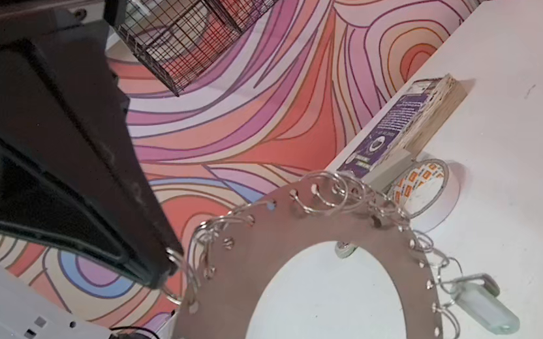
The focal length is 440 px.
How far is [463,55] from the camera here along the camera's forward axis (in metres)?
0.681

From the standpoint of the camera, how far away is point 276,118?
79.9 cm

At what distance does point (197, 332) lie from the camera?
0.541 ft

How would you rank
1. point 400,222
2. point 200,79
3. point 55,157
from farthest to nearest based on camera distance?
point 200,79 → point 400,222 → point 55,157

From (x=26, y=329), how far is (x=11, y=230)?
0.303m

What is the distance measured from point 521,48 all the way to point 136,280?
59.4cm

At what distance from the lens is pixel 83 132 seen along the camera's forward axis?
0.159 metres

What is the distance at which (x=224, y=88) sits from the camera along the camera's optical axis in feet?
2.540

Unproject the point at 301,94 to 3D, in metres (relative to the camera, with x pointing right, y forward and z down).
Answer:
(0.057, 0.797, -0.127)

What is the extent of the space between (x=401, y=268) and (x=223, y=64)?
2.018ft

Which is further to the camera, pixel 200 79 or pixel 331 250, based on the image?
pixel 200 79

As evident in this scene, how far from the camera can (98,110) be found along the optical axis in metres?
0.162

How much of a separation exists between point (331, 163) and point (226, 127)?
19.9 cm

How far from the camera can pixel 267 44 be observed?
0.768 m

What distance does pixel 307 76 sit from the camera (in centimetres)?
79.1

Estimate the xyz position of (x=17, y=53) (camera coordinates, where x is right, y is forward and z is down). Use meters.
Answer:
(-0.075, 0.160, -0.035)

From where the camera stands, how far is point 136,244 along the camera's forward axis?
15.7 centimetres

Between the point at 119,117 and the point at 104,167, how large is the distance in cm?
1.7

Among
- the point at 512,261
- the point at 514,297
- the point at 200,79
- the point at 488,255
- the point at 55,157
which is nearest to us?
the point at 55,157

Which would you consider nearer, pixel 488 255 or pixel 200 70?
pixel 488 255

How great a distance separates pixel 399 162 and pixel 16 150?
17.70 inches

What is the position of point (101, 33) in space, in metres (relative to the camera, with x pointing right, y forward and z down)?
(-0.064, 0.194, -0.052)

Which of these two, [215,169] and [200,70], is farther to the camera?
[215,169]
